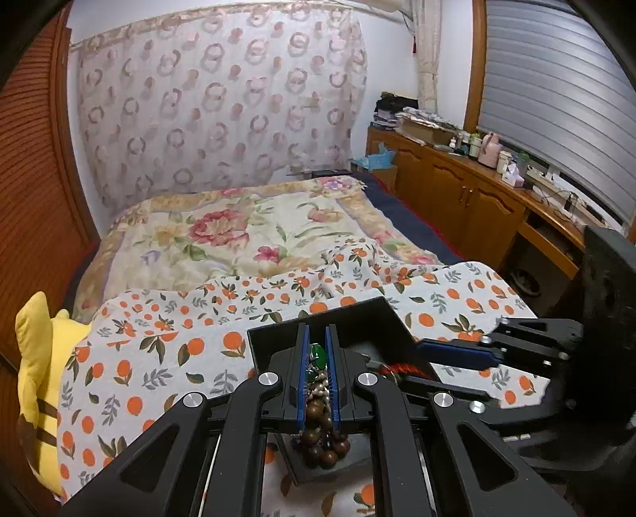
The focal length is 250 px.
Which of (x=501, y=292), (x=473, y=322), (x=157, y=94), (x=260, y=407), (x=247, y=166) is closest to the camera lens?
(x=260, y=407)

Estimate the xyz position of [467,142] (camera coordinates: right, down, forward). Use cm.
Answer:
(109.9, -94.4, 137.0)

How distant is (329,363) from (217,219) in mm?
1016

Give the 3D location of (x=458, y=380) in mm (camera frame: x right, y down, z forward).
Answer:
(151, 118, 213)

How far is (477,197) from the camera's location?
1.156m

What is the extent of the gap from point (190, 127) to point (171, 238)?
1.113m

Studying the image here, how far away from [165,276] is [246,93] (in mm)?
1495

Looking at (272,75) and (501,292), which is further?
(272,75)

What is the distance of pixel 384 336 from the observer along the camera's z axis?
0.226 meters

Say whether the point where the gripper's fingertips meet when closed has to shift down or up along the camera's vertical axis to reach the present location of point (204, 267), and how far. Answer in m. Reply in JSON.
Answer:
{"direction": "up", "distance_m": 0.046}

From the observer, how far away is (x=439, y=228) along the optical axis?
4.940ft

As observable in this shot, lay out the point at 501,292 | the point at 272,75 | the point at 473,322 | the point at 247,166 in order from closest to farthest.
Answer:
the point at 473,322 < the point at 501,292 < the point at 272,75 < the point at 247,166

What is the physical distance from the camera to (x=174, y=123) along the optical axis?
4.274 ft

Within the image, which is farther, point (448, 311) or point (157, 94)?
point (157, 94)

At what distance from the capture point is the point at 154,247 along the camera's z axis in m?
0.780

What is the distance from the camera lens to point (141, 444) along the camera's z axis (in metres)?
0.042

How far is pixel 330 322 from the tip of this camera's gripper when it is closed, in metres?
0.085

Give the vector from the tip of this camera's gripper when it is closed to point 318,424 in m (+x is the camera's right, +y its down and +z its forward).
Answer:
(0.001, 0.079, 0.025)

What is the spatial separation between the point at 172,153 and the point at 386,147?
1694 mm

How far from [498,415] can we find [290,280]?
2.058 feet

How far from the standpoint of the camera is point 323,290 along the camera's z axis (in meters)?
0.602

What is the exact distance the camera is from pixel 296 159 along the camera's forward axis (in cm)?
188.1

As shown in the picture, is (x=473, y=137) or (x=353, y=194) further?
(x=473, y=137)

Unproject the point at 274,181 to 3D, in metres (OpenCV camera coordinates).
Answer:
(-0.365, -0.755, 1.943)

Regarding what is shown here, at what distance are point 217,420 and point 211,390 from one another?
0.163 meters

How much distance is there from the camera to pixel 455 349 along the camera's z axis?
0.133m

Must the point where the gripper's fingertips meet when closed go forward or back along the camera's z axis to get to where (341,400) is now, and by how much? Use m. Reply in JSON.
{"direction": "back", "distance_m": 0.058}
